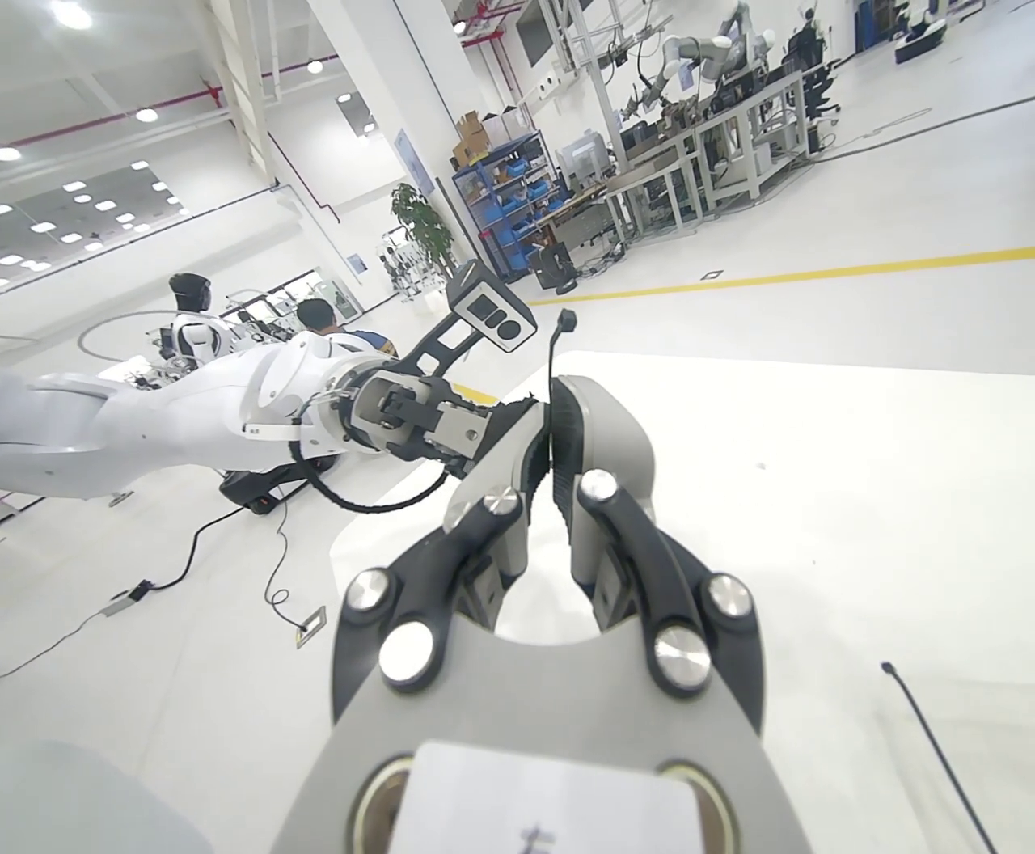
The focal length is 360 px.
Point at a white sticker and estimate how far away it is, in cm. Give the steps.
Location: (469, 799)
Endpoints: (403, 797), (694, 797)
Size in pixels = 694 - 403 = 291 px
Physical size ≈ 3.7 cm
Depth = focal length · physical size / size in pixels = 360 · 3.7 / 291 = 4.6 cm
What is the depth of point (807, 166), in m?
3.34
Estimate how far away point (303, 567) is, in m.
1.84
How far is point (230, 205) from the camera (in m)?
5.54
